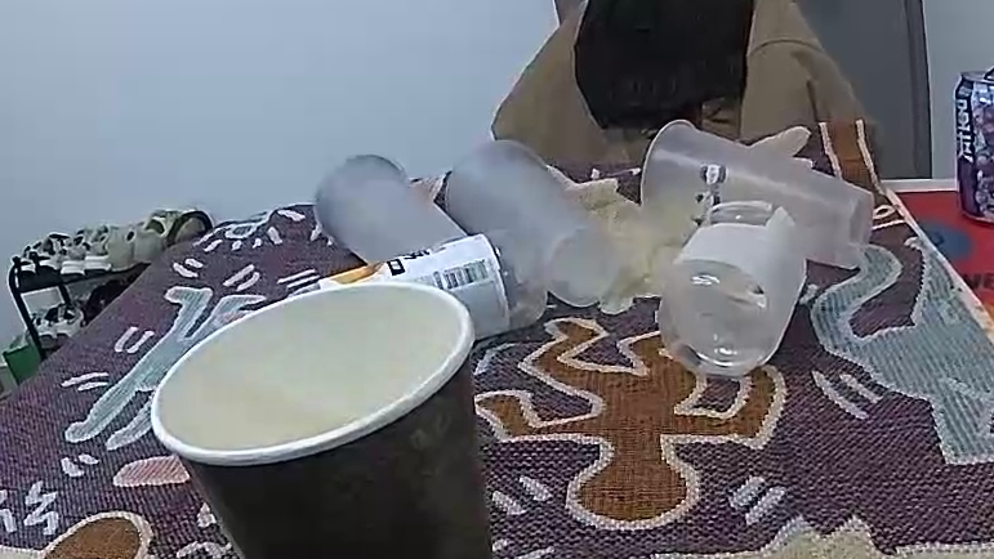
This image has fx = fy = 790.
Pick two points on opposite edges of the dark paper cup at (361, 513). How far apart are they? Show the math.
Real span: about 7.1 cm
Edges: (222, 526), (488, 502)
Apparent span = sqrt((488 - 222)^2 + (526 - 502)^2) = 267 px
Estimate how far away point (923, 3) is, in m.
1.357
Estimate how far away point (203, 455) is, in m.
0.180
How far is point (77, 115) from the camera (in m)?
2.054
